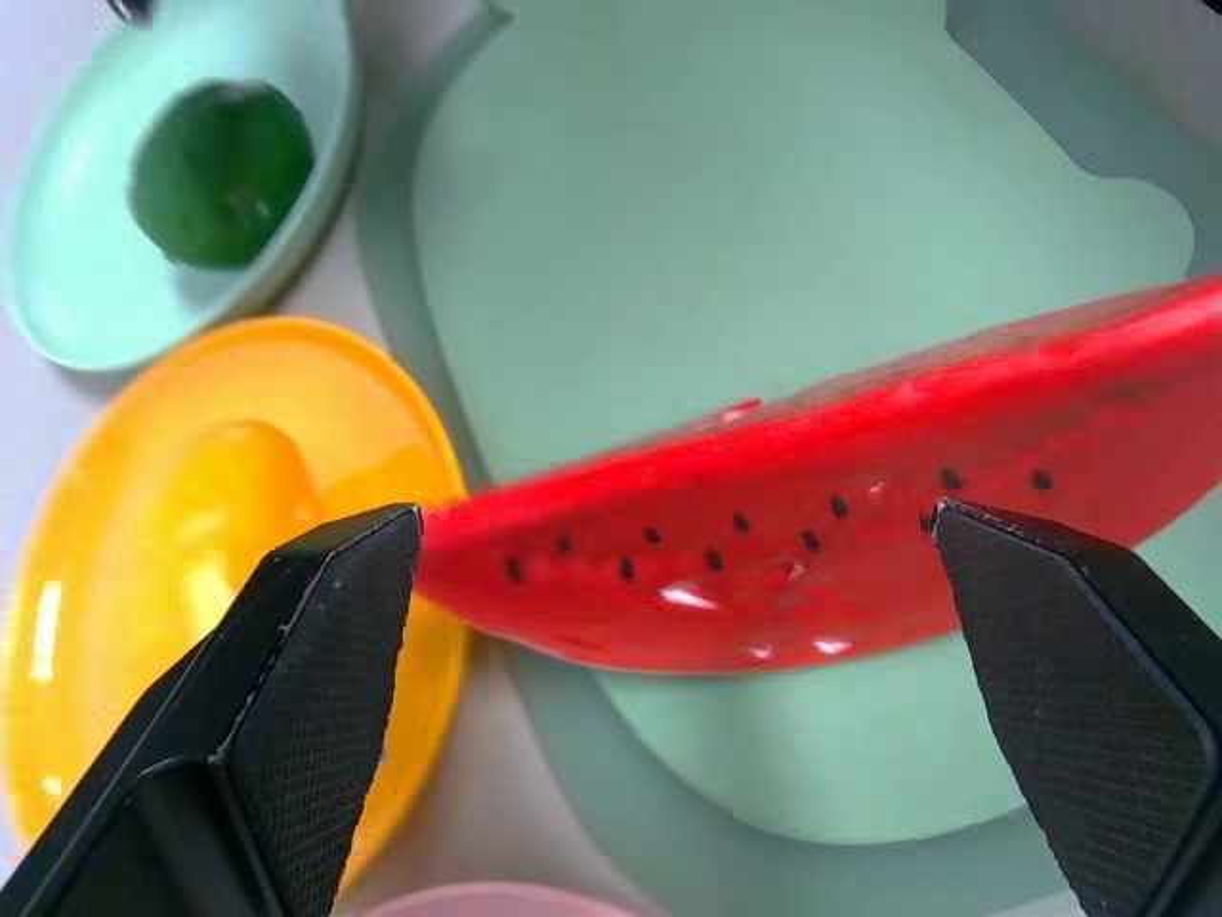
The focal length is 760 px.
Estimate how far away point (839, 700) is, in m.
0.168
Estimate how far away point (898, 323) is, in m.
0.189
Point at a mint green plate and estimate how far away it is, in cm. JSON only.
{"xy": [86, 325], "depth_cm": 30.5}
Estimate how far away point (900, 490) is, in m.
0.122
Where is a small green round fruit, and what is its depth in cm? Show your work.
Position in the image: (222, 167)
Edges: (162, 248), (278, 93)
Apparent span = √((278 − 162)² + (248 − 93)²) = 194 px
True span ≈ 7.0 cm
Depth = focal length × true span / apparent span = 760 × 7.0 / 194 = 27.4 cm
